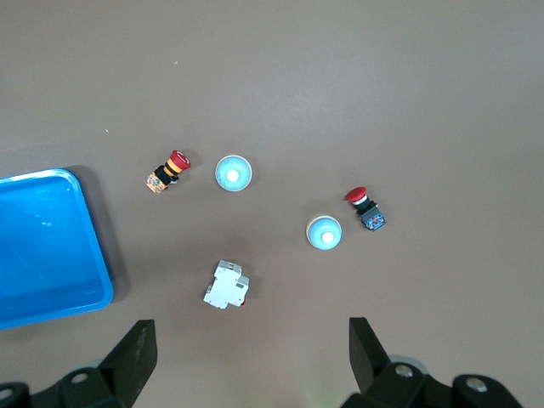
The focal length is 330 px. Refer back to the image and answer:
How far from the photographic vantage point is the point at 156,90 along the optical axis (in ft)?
1.832

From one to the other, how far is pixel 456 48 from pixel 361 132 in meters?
0.213

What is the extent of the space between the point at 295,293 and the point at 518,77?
0.561m

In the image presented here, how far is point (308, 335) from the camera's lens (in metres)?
0.662

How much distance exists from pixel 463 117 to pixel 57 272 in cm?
80.0

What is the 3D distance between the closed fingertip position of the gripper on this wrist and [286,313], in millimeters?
511

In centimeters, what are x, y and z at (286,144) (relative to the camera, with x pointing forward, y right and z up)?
(58.5, 2.3, 10.9)

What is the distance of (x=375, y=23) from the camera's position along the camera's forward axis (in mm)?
550

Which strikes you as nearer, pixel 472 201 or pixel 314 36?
pixel 314 36

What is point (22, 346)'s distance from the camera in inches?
25.26

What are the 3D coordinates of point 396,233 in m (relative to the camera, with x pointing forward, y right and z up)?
(0.626, 0.233, -0.053)

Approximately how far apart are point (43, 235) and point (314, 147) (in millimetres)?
519

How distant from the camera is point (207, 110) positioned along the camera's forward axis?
0.568 meters

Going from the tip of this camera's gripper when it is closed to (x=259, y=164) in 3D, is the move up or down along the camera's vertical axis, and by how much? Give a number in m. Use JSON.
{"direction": "up", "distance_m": 0.133}

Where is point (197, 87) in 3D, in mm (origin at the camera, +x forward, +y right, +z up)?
(560, -130, 200)

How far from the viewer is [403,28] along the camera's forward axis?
553 mm

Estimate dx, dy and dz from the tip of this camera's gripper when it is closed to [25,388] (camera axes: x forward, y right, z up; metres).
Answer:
(-0.062, -0.067, 0.002)

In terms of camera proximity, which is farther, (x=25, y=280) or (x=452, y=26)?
(x=25, y=280)

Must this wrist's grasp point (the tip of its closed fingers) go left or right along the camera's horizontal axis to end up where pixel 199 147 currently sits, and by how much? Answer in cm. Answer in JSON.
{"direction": "left", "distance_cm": 12.1}

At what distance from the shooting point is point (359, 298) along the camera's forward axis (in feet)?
2.132

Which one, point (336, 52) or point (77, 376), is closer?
point (77, 376)

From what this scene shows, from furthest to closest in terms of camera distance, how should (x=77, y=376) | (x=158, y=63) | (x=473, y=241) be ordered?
1. (x=473, y=241)
2. (x=158, y=63)
3. (x=77, y=376)

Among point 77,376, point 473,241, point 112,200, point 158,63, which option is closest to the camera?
point 77,376

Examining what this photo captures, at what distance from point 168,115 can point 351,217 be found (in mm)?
376

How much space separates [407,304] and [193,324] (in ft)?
1.405

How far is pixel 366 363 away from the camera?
4.73 inches

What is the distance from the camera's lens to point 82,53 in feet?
1.778
